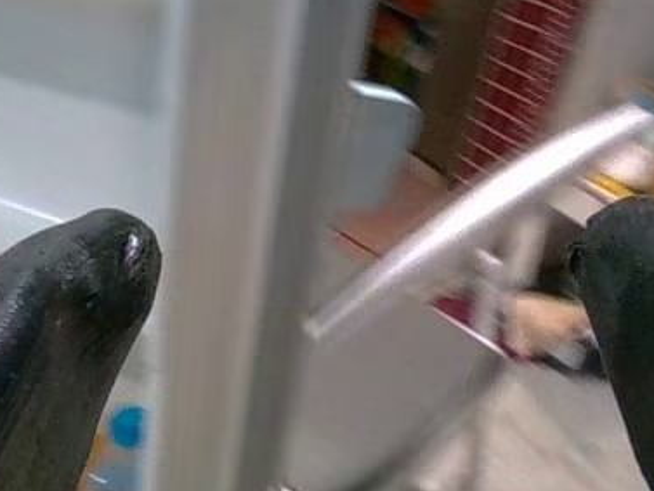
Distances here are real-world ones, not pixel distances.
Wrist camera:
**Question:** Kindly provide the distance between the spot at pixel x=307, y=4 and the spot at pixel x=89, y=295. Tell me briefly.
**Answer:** About 30.4 centimeters.

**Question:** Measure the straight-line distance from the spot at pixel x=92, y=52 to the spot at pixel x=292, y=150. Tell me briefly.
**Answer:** Straight line: 14.1 centimeters.

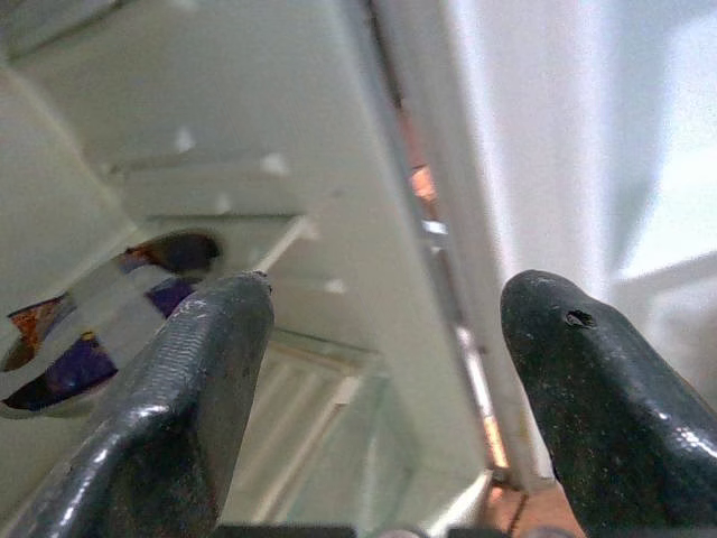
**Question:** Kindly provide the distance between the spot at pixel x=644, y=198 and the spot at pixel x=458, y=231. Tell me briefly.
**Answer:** About 12.4 centimeters.

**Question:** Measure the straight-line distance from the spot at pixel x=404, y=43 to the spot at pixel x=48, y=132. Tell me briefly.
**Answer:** Straight line: 38.7 centimeters.

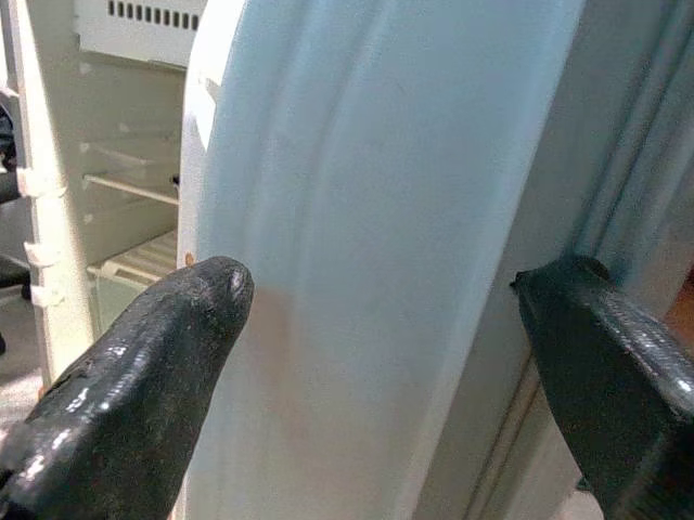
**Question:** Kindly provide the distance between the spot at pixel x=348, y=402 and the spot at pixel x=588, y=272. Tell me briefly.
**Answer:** About 6.6 centimeters.

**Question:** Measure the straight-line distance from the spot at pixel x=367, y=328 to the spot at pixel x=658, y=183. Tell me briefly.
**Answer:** Straight line: 7.0 centimeters.

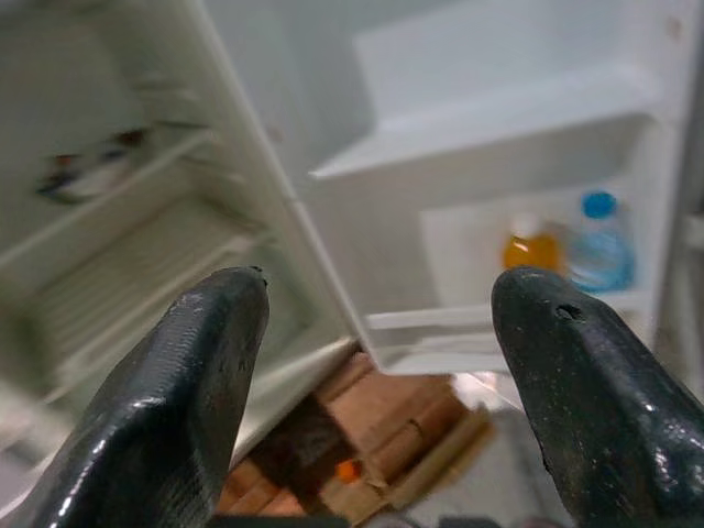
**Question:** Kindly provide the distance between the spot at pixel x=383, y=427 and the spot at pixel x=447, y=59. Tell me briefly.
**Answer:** About 55.5 centimeters.

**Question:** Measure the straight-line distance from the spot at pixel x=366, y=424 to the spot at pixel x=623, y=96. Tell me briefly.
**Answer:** Straight line: 57.3 centimeters.

